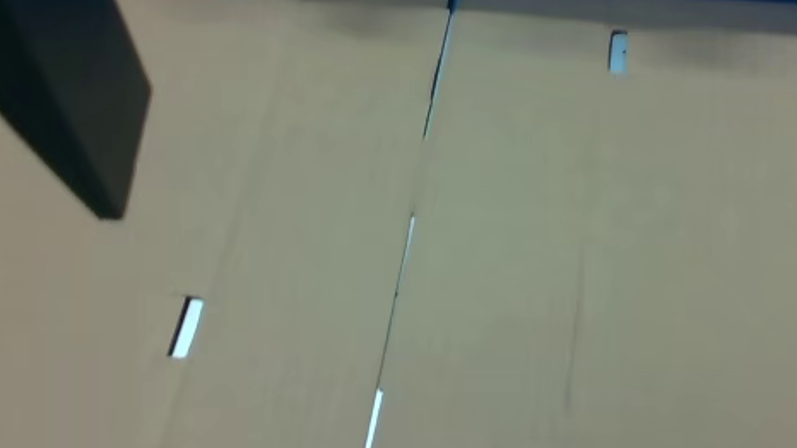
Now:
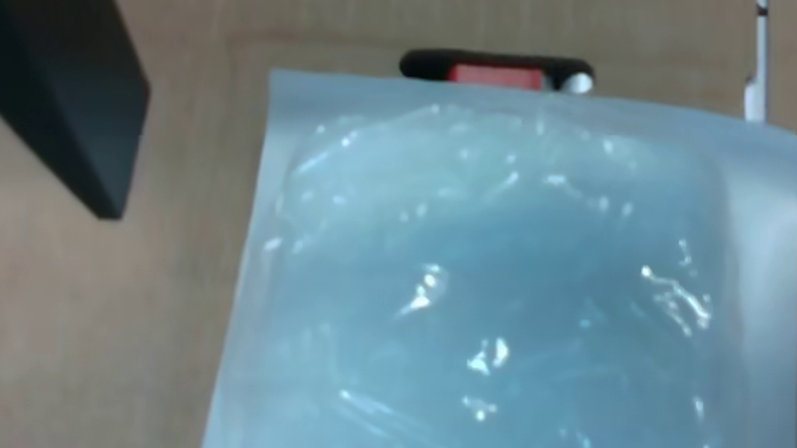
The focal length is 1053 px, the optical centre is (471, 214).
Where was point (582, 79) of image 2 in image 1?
out of view
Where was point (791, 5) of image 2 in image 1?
out of view
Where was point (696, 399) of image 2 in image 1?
out of view
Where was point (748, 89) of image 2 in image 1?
out of view
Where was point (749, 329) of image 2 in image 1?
out of view
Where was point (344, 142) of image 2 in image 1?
out of view
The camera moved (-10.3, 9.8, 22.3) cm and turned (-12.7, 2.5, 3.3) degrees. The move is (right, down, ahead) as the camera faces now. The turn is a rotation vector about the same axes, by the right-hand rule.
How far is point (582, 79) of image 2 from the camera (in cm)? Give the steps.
In image 1: out of view, so can't triangulate
Depth ≈ 15.1 cm
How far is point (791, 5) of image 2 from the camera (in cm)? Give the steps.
In image 1: out of view, so can't triangulate
Depth ≈ 15.5 cm
